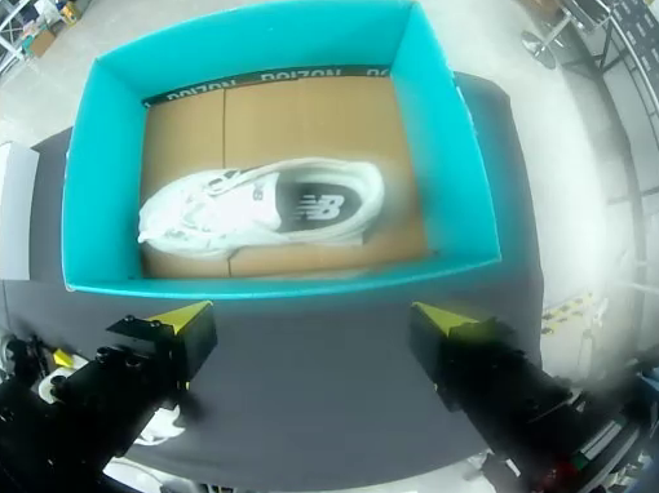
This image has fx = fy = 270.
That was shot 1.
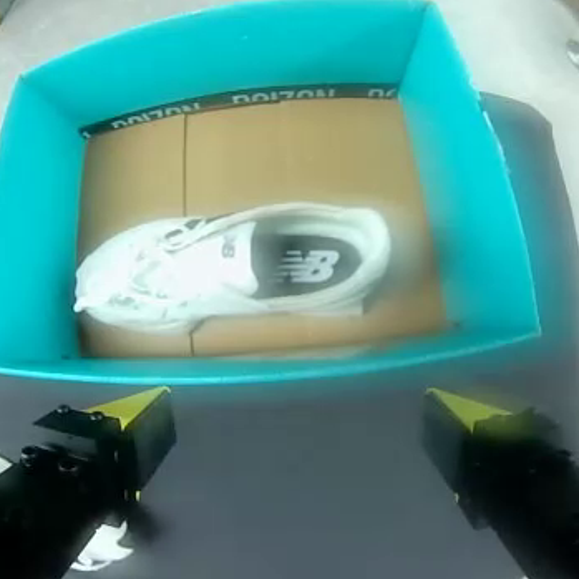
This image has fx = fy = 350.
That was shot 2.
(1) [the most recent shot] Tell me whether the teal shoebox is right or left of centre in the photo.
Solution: left
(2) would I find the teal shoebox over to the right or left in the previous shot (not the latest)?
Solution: left
